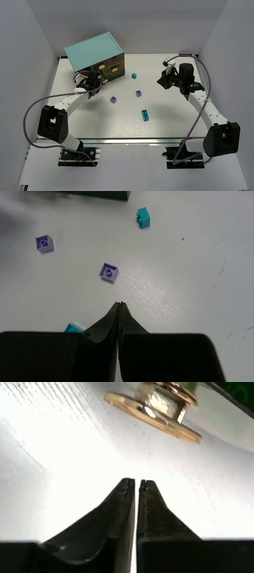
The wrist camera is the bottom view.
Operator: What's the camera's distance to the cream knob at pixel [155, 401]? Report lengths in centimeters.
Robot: 12.1 centimeters.
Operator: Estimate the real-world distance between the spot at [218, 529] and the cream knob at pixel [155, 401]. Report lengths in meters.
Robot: 0.260 meters.
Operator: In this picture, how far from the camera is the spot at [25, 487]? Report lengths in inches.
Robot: 9.3 inches.
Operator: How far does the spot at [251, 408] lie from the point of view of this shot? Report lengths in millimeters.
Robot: 193 millimeters.
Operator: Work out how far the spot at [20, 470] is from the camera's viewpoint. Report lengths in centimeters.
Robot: 23.2 centimeters.
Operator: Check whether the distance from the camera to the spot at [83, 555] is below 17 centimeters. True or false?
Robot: True.
